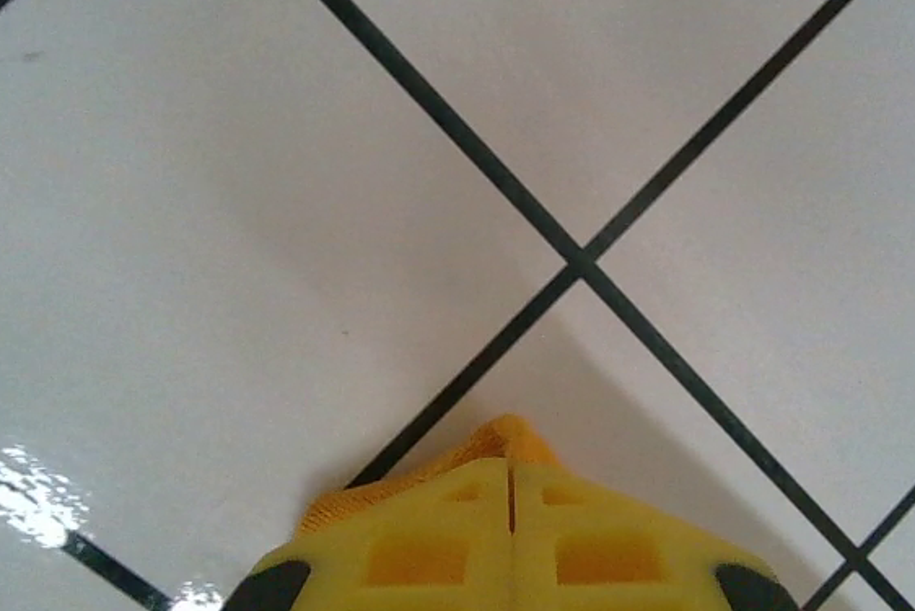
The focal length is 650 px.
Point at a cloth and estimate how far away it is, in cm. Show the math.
Location: (508, 435)
Endpoints: (314, 498), (542, 438)
Span in pixels = √((542 - 314)² + (498 - 438)²) = 236 px
Physical span ≈ 4.5 cm
Distance = focal length · physical span / span in pixels = 650 · 4.5 / 236 = 12.4 cm
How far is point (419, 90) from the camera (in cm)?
11.5
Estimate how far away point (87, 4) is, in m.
0.103
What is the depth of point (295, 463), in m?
0.119
